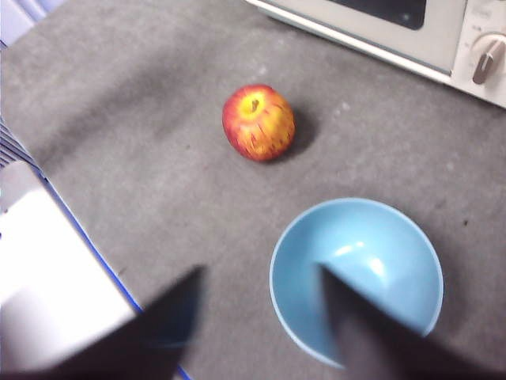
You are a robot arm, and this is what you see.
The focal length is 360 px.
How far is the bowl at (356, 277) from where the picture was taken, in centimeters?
30.7 cm

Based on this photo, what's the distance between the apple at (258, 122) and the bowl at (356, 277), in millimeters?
167 mm

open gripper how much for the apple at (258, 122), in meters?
0.078 m

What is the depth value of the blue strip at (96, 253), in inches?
15.5 in

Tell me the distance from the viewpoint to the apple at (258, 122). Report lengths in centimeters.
34.3 cm

